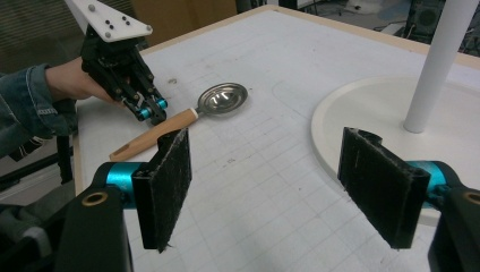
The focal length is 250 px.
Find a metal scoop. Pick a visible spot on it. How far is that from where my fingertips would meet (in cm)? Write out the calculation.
Where the fingertips would meet: at (259, 149), depth ≈ 11.2 cm
Metal scoop: at (224, 98), depth ≈ 35.7 cm
Ahead = object depth - fingertip depth = 35.7 - 11.2 = 24.5 cm
Right of the fingertips ≈ -3.1 cm
Down from the fingertips ≈ -6.1 cm
Straight-line distance = sqrt(ahead^2 + right^2 + down^2) = sqrt(24.5^2 + (-3.1)^2 + (-6.1)^2) = 25.4 cm
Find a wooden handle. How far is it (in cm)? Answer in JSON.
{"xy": [182, 120], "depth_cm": 32.6}
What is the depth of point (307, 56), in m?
0.431
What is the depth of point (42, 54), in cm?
215.8
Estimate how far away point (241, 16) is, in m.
0.713
